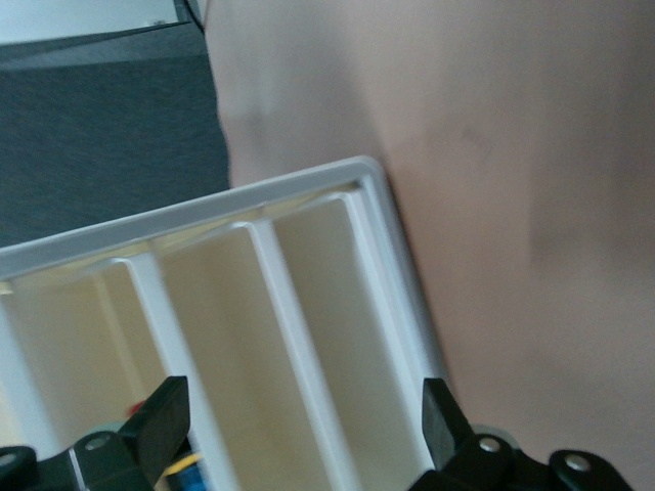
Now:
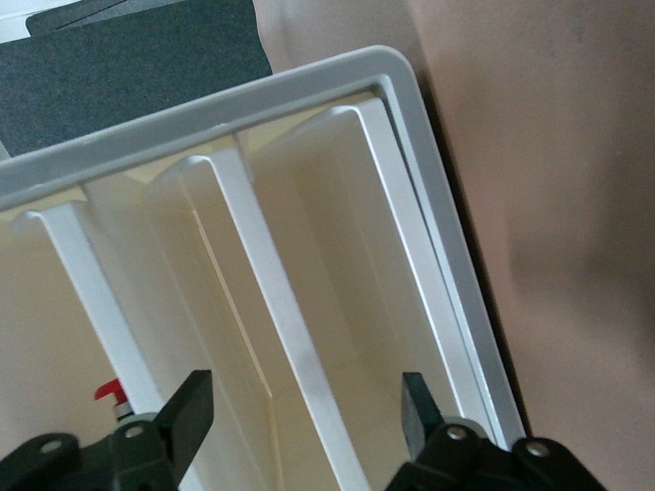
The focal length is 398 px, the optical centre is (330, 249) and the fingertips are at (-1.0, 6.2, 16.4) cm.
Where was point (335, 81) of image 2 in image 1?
[333, 177]
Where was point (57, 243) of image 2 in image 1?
[139, 282]
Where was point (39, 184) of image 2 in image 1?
[136, 238]
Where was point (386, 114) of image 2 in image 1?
[365, 202]
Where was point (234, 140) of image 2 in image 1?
[259, 212]
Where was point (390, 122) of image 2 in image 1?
[367, 207]
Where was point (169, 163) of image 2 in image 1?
[214, 225]
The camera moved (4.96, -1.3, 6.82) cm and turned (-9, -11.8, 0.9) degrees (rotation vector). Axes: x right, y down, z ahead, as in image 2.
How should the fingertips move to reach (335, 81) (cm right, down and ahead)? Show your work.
Same point in image 1: (333, 177)
Lens distortion: small
Corrected for the turn = (333, 177) rotated by (9, 11.8, -0.9) degrees = (417, 106)
Parallax in x = 417 − 335 = 82 px
Pixels from centre = 417 − 330 = 87 px
Depth = (focal length × move right − pixels from centre × move ahead) ÷ parallax = (398 × 4.96 − 87 × 6.82) ÷ 82 = (1974.08 − 593.34) ÷ 82 = 1380.74 ÷ 82 = 16.8 cm
Right of the camera = (x − centre x) × depth ÷ focal length = (335 − 330) × 16.8 ÷ 398 = 0.2 cm
Down from the camera = (y − centre y) × depth ÷ focal length = (81 − 249) × 16.8 ÷ 398 = -7.1 cm
Offset = (right, down, depth) − fingertips = (0.2, -7.1, 16.8) − (-1.0, 6.2, 16.4) = (1.2, -13.3, 0.4) cm
Between the fingers? no
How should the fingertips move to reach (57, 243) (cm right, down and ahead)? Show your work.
Same point in image 1: (139, 282)
Lens distortion: small
Corrected for the turn = (139, 282) rotated by (9, 11.8, -0.9) degrees = (232, 221)
Parallax in x = 232 − 57 = 175 px
Pixels from centre = 232 − 330 = -98 px
Depth = (focal length × move right − pixels from centre × move ahead) ÷ parallax = (398 × 4.96 − (-98) × 6.82) ÷ 175 = (1974.08 − (-668.36)) ÷ 175 = 2642.44 ÷ 175 = 15.1 cm
Right of the camera = (x − centre x) × depth ÷ focal length = (57 − 330) × 15.1 ÷ 398 = -10.4 cm
Down from the camera = (y − centre y) × depth ÷ focal length = (243 − 249) × 15.1 ÷ 398 = -0.2 cm
Offset = (right, down, depth) − fingertips = (-10.4, -0.2, 15.1) − (-1.0, 6.2, 16.4) = (-9.4, -6.4, -1.3) cm
Between the fingers? no
